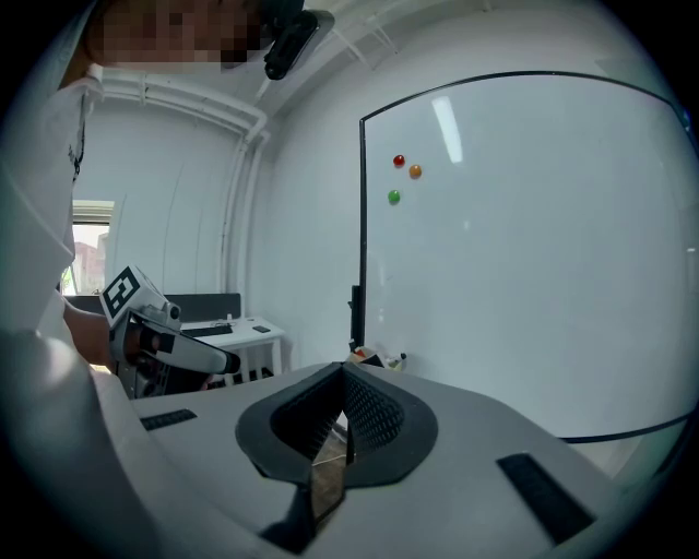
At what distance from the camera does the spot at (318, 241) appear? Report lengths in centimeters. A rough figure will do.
around 112 cm
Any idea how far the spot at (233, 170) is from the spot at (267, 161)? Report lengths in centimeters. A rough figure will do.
around 47 cm
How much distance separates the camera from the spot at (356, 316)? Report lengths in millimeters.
around 438 mm
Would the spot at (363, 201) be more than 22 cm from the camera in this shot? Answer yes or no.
yes
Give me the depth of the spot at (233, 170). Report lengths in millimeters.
around 1356 mm
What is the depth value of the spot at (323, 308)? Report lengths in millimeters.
around 1066 mm
